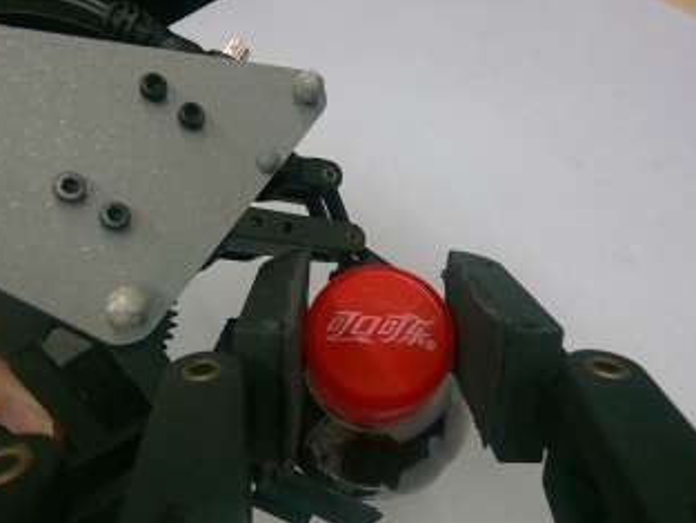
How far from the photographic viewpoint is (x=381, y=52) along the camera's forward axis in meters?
0.400

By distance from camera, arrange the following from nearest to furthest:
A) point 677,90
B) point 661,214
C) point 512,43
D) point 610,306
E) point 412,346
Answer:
point 412,346 → point 610,306 → point 661,214 → point 677,90 → point 512,43

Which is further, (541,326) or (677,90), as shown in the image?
(677,90)

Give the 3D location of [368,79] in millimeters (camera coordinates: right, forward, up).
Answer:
(16, 386, 146)

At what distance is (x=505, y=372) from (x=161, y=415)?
2.01 inches

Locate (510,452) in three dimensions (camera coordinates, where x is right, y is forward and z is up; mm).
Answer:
(26, 79, -31)

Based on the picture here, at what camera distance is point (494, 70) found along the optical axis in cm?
38.1

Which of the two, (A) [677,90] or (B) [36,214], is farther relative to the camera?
(A) [677,90]

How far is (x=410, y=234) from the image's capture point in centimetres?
31.7

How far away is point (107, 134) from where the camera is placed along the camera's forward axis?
8.9 centimetres

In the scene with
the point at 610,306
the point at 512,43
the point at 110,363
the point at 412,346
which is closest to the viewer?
the point at 412,346

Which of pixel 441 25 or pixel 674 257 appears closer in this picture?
pixel 674 257

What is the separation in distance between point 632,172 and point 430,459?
287 millimetres

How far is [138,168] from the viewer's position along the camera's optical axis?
91mm

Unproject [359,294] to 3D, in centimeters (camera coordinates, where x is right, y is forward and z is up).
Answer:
(0.2, 9.5, -0.7)

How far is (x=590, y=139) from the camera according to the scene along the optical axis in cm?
34.2

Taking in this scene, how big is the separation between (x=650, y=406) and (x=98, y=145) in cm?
9.7

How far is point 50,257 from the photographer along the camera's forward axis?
8.4 cm

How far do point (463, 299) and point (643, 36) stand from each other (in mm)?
404

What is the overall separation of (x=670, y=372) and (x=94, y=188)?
0.293 metres

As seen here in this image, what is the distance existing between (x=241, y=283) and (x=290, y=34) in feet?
0.785

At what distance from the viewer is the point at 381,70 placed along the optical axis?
0.391 m

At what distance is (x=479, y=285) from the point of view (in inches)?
3.56
